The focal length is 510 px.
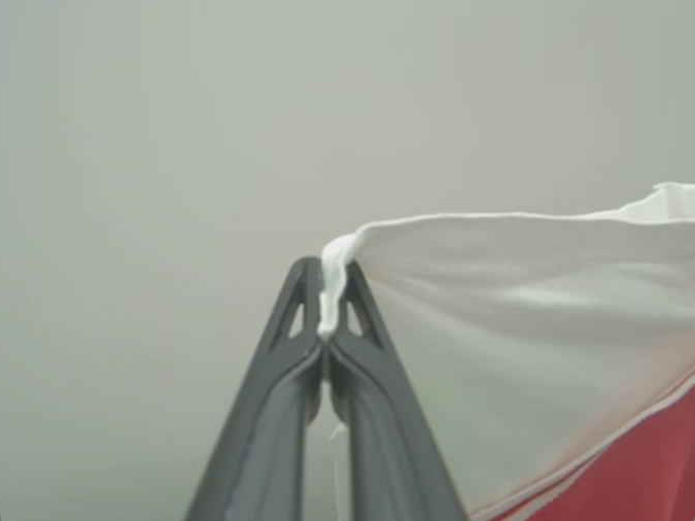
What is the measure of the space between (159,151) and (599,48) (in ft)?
1.81

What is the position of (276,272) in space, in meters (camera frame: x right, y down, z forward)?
(-0.089, 0.014, 0.619)

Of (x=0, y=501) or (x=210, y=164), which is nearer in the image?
(x=210, y=164)

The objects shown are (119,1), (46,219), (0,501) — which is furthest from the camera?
(0,501)

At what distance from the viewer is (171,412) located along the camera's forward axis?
647mm

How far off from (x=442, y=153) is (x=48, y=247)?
1.577ft

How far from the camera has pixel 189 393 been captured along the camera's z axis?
2.115 feet

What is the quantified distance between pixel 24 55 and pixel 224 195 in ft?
0.83

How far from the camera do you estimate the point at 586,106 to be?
0.66 m

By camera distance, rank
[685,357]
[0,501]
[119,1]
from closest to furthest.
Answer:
[685,357] → [119,1] → [0,501]

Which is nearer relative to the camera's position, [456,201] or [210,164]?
[210,164]

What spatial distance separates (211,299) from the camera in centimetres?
61.2

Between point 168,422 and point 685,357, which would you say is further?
point 168,422

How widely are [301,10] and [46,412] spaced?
57.7 cm

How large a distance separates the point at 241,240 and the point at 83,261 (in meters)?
0.18

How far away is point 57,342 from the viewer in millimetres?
584

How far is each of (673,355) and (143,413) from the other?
61.7 centimetres

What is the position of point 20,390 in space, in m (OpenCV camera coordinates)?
(-0.407, 0.163, 0.592)

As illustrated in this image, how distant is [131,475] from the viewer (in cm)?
66.2

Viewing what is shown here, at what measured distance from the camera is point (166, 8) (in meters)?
0.50

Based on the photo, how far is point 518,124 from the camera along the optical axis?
64.0 cm

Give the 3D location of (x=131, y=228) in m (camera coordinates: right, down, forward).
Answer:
(-0.251, -0.038, 0.562)

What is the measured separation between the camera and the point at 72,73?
0.50m
